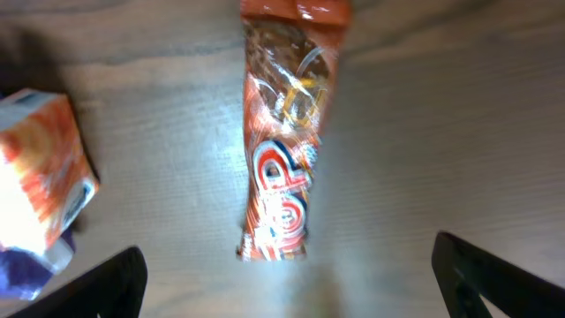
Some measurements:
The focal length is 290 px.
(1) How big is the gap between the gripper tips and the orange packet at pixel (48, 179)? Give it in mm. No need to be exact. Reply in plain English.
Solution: The orange packet at pixel (48, 179) is 130mm away.
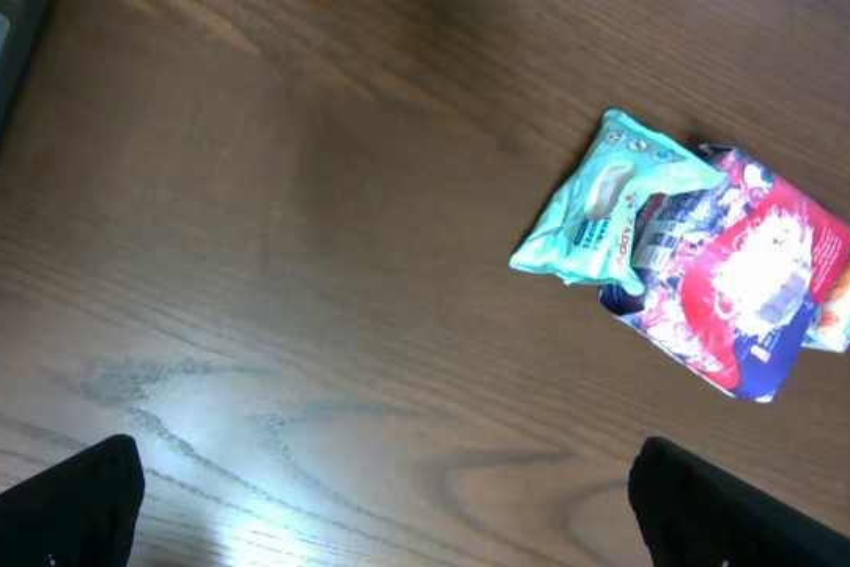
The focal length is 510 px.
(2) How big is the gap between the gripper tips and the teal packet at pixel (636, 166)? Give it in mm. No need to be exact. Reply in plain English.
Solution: The teal packet at pixel (636, 166) is 281mm away.
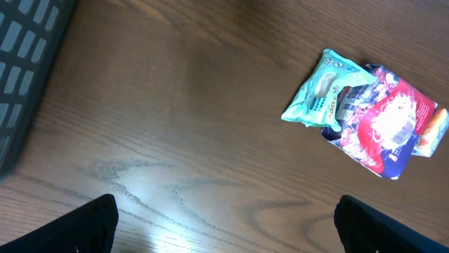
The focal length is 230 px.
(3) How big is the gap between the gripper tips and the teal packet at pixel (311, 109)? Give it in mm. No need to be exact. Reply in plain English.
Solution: The teal packet at pixel (311, 109) is 256mm away.
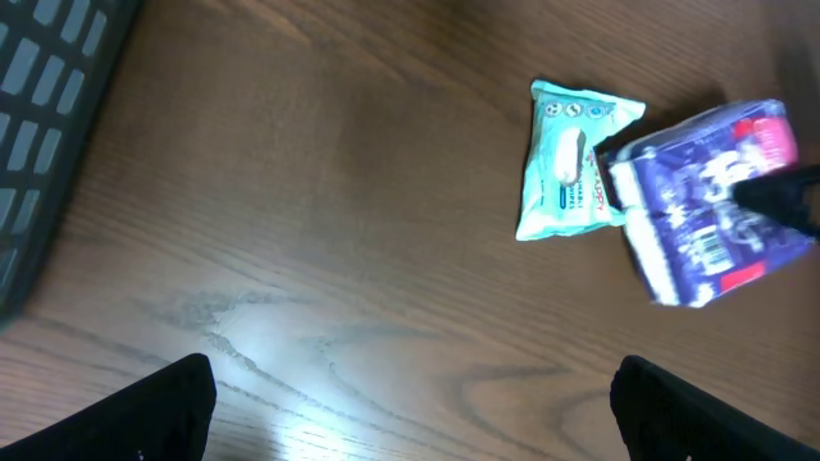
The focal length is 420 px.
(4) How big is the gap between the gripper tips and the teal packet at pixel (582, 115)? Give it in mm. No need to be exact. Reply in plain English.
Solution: The teal packet at pixel (582, 115) is 307mm away.
